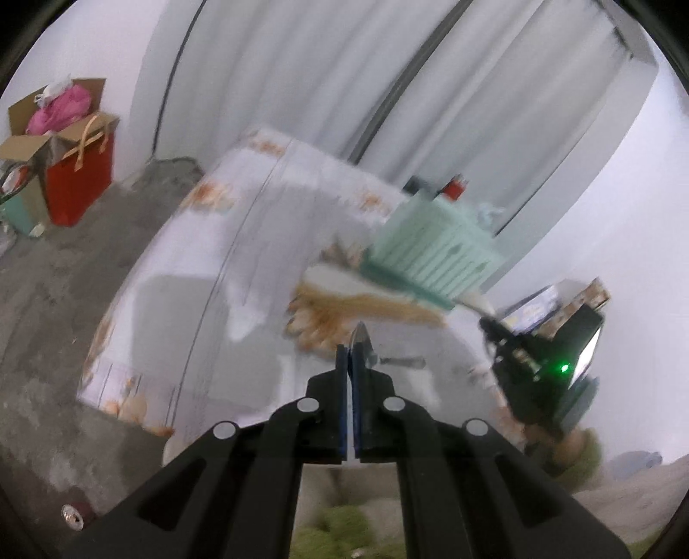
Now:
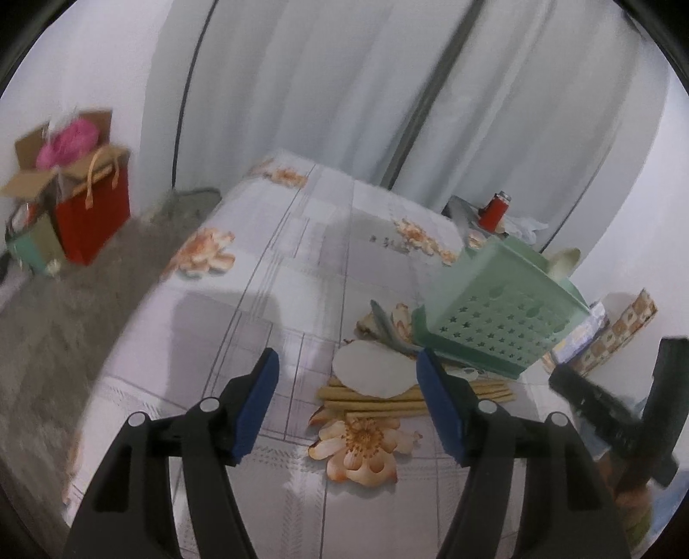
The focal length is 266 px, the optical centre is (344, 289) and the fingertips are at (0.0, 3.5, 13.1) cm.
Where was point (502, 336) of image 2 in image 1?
[432, 269]
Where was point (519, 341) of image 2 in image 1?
[447, 276]
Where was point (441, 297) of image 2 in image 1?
[382, 238]
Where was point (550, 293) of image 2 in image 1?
[470, 235]
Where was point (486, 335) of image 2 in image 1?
[418, 267]
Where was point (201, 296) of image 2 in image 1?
[210, 224]
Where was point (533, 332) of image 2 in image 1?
[458, 268]
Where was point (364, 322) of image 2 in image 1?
[327, 251]
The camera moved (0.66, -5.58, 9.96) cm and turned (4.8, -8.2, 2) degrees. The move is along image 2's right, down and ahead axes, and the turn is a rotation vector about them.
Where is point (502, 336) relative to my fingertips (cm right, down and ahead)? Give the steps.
Match in image 1: (432, 269)
Lens distortion: too large to triangulate
Depth: about 25.4 cm
Right of the camera: about 17.5 cm
Down from the camera: about 5.2 cm
Offset = (right, down, depth) - fingertips = (17.5, 5.2, 25.4) - (0.0, 3.5, 13.1) = (17.5, 1.7, 12.3) cm
Between the fingers? no
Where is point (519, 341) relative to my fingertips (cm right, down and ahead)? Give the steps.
Match in image 1: (447, 276)
Lens distortion: too large to triangulate
Depth: about 25.6 cm
Right of the camera: about 20.3 cm
Down from the camera: about 6.0 cm
Offset = (right, down, depth) - fingertips = (20.3, 6.0, 25.6) - (0.0, 3.5, 13.1) = (20.3, 2.5, 12.5) cm
Between the fingers? no
